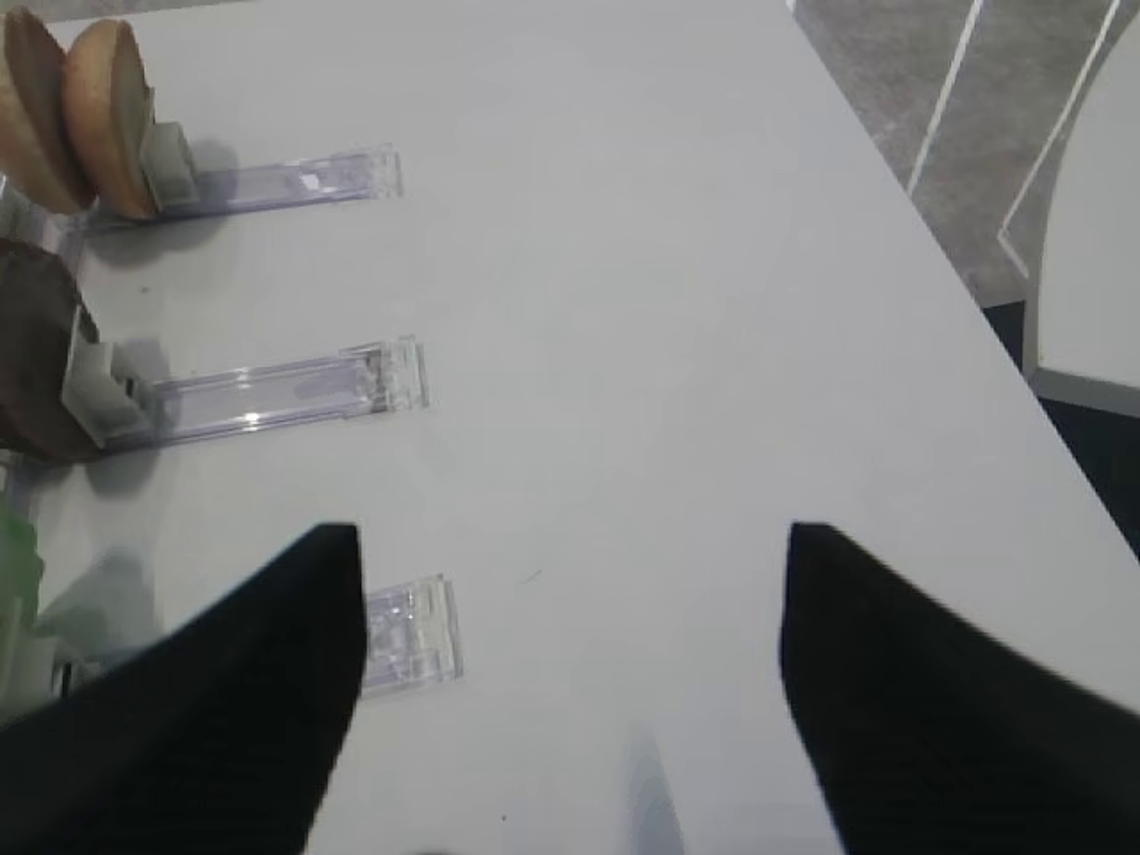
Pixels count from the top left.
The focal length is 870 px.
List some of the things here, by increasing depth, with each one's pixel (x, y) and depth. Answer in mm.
- green object: [20, 563], 294 mm
- clear plastic rail: [414, 642], 331 mm
- brown round cookie: [40, 298], 348 mm
- brown round cookie: [38, 157], 393 mm
- brown round cookie: [105, 91], 396 mm
- clear plastic rail: [380, 376], 407 mm
- clear plastic rail: [374, 173], 492 mm

